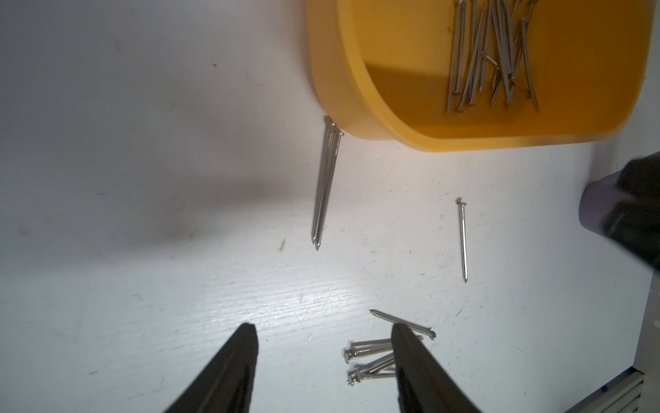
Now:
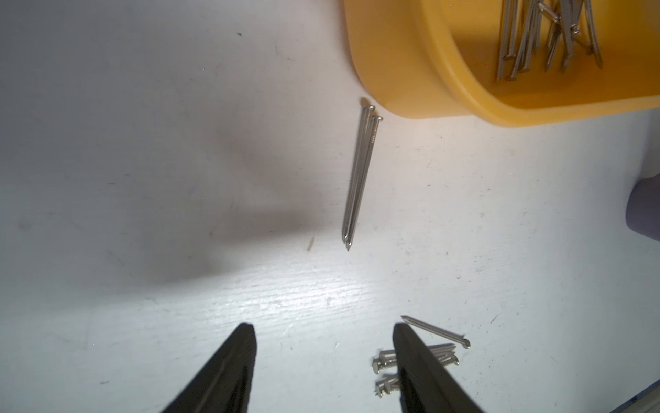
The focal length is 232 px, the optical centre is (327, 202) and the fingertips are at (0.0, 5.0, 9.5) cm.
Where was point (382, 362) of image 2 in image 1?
[352, 353]
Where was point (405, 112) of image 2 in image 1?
[357, 133]
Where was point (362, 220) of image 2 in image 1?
[329, 223]
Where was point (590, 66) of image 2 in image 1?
[529, 107]
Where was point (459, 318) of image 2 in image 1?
[425, 311]
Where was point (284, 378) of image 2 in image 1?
[261, 368]
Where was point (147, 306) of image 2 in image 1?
[133, 302]
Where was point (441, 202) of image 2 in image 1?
[402, 206]
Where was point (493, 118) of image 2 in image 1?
[418, 146]
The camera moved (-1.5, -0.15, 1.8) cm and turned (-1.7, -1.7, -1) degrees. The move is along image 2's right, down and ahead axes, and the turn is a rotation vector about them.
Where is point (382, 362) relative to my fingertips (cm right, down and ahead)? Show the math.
Match in image 1: (352, 353)
Lens distortion: small
With the camera's turn undone = (352, 353) rotated by (1.7, 1.7, 1) degrees = (356, 344)
Disparity in x = 356 − 382 = -26 px
Pixels from centre = 356 − 327 = 29 px
Depth = (focal length × move right − pixels from centre × move ahead) / disparity = (232 × (-1.5) − 29 × 1.8) / (-26) = (-348 − 52.2) / (-26) = -400.2 / (-26) = 15.4 cm
Right of the camera ≈ 3.7 cm
Down from the camera ≈ 10.0 cm
Offset = (right, down, depth) − fingertips = (3.7, 10.0, 15.4) − (0.0, 5.0, 9.5) = (3.7, 5.0, 5.9) cm
Would the fingertips close on that exact spot? no
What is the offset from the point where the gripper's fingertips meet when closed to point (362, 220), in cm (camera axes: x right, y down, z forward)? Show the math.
Match in image 1: (329, 223)
Lens distortion: small
With the camera's turn undone = (329, 223) rotated by (1.7, 1.7, 1) degrees = (336, 216)
Disparity in x = 336 − 362 = -26 px
Pixels from centre = 336 − 327 = 9 px
Depth = (focal length × move right − pixels from centre × move ahead) / disparity = (232 × (-1.5) − 9 × 1.8) / (-26) = (-348 − 16.2) / (-26) = -364.2 / (-26) = 14.0 cm
Right of the camera = (x − centre x) × depth / focal length = (362 − 327) × 14.0 / 232 = 2.1 cm
Down from the camera = (y − centre y) × depth / focal length = (220 − 202) × 14.0 / 232 = 1.1 cm
Offset = (right, down, depth) − fingertips = (2.1, 1.1, 14.0) − (0.0, 5.0, 9.5) = (2.1, -3.9, 4.5) cm
Would the fingertips close on that exact spot? no
